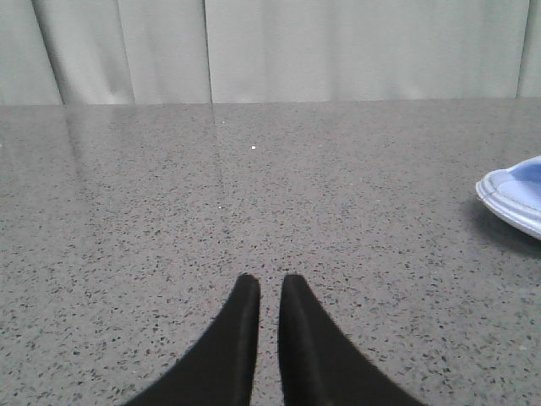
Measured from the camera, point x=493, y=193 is 10.7 inches away.
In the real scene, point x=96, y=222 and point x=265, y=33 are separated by 14.6 inches, point to point.
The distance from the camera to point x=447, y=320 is 8.4 inches.
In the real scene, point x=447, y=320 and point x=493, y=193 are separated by 4.0 inches, point to point.
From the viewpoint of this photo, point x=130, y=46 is 23.4 inches away.
